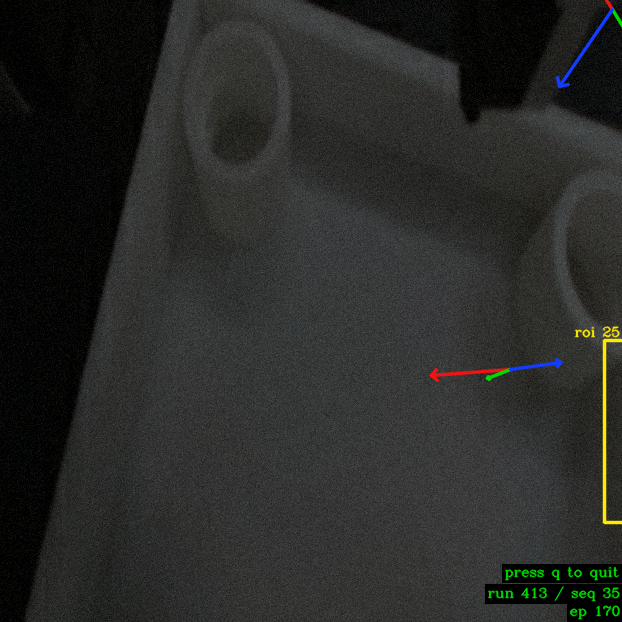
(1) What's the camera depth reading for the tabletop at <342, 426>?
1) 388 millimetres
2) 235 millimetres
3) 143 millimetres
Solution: 3
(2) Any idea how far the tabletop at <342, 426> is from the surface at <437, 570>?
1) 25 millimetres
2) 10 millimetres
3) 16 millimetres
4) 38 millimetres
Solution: 4
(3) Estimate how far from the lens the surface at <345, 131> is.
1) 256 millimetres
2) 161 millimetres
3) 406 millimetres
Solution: 2
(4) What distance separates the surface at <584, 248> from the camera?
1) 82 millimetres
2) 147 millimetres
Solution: 2
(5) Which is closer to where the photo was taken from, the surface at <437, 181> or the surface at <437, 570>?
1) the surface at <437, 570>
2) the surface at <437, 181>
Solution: 1
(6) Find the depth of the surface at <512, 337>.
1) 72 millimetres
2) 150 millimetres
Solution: 2
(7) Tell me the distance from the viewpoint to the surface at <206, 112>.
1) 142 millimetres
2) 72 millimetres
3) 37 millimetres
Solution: 1
